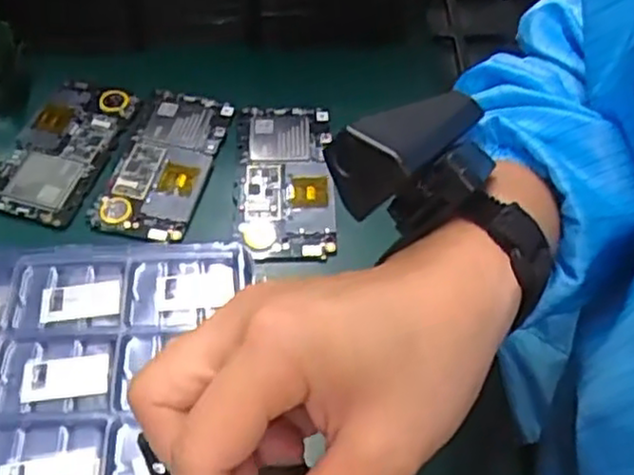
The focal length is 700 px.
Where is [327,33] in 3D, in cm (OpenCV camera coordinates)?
(0.8, -16.2, 54.7)

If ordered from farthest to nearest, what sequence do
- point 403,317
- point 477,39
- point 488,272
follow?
point 477,39
point 488,272
point 403,317

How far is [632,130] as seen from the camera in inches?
11.44

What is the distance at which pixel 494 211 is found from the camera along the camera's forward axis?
0.257 meters

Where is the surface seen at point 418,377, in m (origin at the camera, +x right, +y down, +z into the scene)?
(0.029, 0.040, 0.205)

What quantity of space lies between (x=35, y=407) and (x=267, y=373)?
0.214m

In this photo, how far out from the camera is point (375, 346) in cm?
20.1

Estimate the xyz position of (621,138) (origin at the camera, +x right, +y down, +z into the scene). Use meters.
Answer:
(0.125, -0.041, 0.292)

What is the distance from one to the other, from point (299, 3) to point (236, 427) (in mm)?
398

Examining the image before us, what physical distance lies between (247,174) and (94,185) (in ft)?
0.341

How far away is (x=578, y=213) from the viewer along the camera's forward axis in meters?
0.274

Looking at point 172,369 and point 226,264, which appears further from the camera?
point 226,264

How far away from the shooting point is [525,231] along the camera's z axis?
252 mm

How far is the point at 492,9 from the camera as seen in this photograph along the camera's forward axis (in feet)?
2.908

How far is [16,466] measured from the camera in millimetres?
340

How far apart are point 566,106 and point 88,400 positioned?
270 mm

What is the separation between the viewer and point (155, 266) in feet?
1.332

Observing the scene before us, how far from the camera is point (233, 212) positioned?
453mm

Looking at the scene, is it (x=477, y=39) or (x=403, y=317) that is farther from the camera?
(x=477, y=39)

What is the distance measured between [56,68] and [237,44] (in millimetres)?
152

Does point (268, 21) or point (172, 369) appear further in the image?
point (268, 21)

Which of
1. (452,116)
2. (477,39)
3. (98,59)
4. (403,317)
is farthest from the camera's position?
(477,39)

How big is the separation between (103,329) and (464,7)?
0.683m
